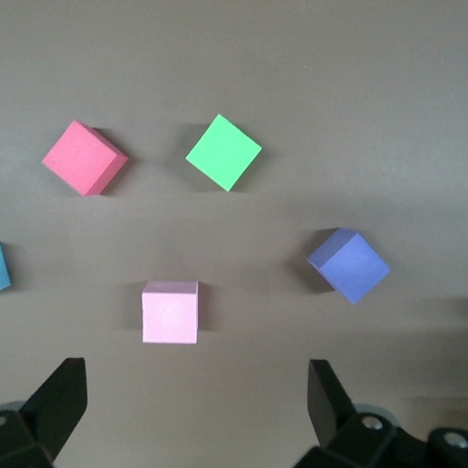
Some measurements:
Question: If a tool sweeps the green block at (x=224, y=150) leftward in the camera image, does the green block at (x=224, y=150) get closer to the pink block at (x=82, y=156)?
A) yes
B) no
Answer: A

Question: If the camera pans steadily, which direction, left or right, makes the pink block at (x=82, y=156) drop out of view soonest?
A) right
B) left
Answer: A

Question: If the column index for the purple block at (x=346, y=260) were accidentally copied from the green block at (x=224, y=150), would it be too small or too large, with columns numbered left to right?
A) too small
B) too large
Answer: A

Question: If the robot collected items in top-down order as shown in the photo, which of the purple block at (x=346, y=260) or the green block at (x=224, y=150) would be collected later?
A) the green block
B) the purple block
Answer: B

